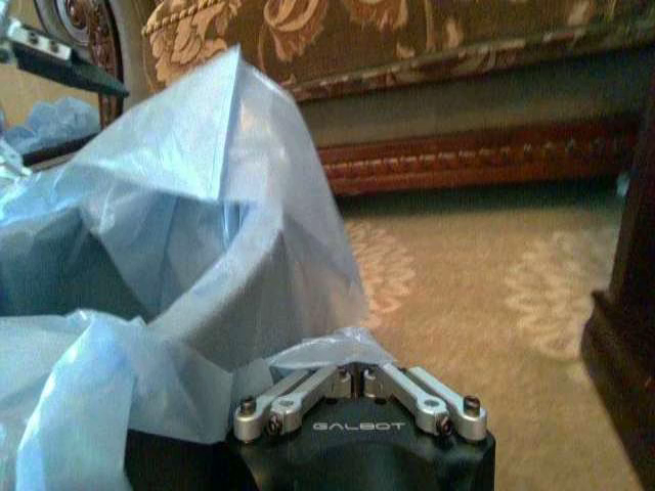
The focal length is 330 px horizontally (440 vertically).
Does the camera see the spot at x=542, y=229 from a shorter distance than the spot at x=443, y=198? Yes.
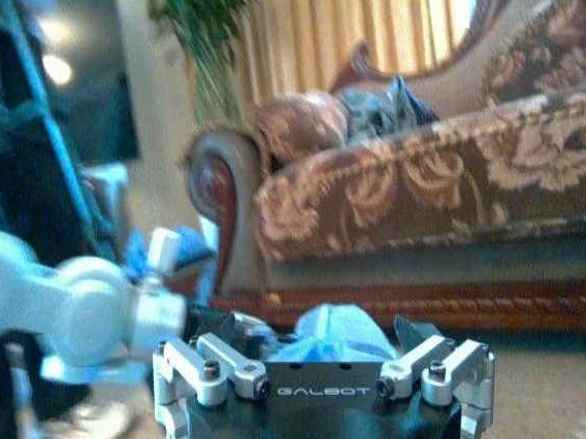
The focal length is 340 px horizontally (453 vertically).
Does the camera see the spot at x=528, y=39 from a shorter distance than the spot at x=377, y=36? Yes.
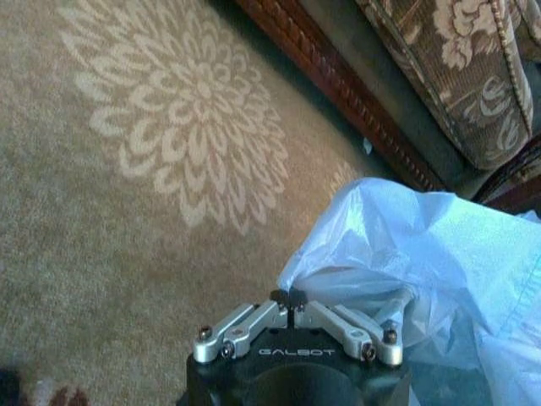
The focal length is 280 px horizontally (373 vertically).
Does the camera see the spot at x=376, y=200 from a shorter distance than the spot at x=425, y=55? Yes.
